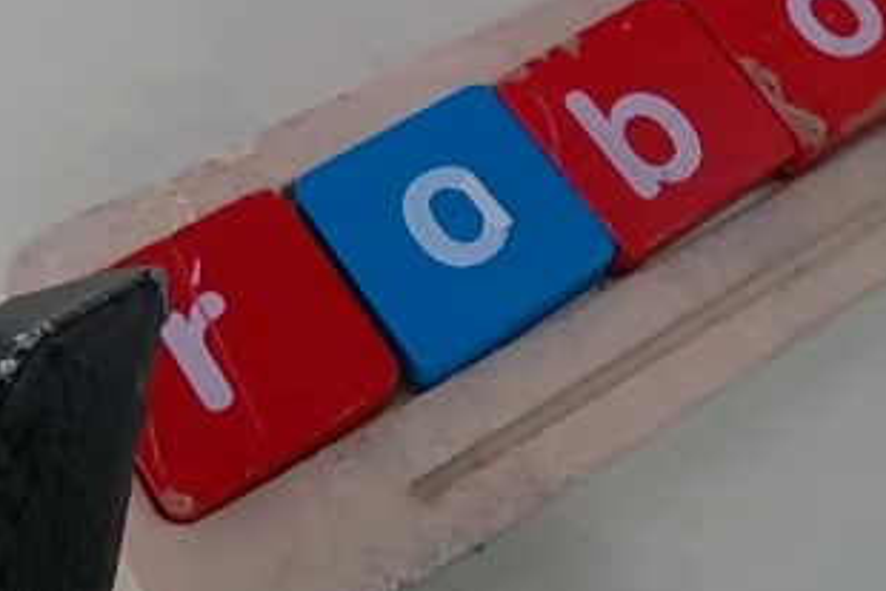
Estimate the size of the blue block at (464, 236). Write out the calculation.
Real span: about 3.2 cm
Opposite edges: (395, 127), (524, 330)
Span in the image = sqrt((524 - 395)^2 + (330 - 127)^2) = 241 px
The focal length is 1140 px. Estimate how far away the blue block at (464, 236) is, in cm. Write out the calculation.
Distance = focal length * real span / span in the image = 1140 * 3.2 / 241 = 15.1 cm
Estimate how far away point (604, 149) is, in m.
0.155
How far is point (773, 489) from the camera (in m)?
0.143
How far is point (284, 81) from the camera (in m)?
0.166
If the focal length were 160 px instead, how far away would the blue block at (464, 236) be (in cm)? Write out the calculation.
Distance = focal length * real span / span in the image = 160 * 3.2 / 241 = 2.1 cm
